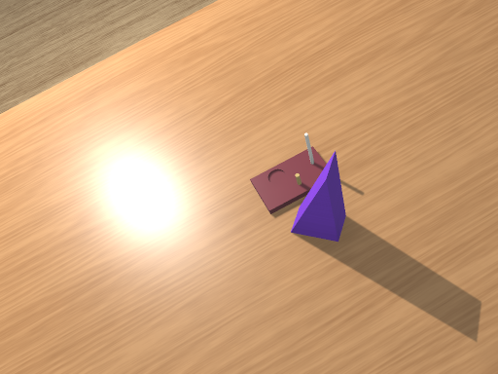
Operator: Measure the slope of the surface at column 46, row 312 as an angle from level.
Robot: 0 degrees
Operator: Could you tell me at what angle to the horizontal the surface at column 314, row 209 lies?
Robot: 90 degrees
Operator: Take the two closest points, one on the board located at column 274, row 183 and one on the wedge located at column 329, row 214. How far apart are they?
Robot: 1.3 centimeters
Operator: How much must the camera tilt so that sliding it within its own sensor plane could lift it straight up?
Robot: 52 degrees
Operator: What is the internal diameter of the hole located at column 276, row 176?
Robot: 2.8 centimeters
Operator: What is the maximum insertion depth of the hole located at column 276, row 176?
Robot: 0.3 centimeters
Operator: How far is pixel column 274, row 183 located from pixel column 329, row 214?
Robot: 15.0 centimeters
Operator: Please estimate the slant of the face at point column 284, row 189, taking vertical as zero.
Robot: 90 degrees
